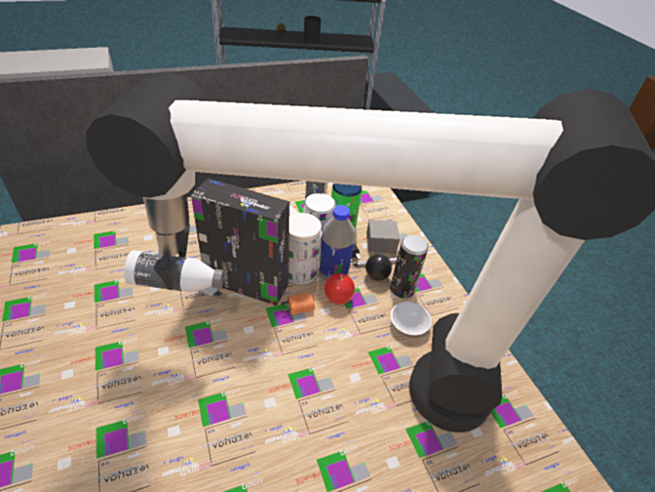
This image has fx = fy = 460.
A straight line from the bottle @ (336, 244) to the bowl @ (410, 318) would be 207 millimetres long.
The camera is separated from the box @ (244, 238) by 817 millimetres.
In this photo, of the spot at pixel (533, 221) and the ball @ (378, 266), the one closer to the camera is the spot at pixel (533, 221).
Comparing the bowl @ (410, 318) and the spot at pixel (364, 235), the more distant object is the spot at pixel (364, 235).
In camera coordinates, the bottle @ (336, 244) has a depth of 892 millimetres.
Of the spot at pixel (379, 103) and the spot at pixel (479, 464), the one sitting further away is the spot at pixel (379, 103).
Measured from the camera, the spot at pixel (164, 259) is 671 millimetres away.
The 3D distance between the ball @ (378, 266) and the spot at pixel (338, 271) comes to 82 millimetres.
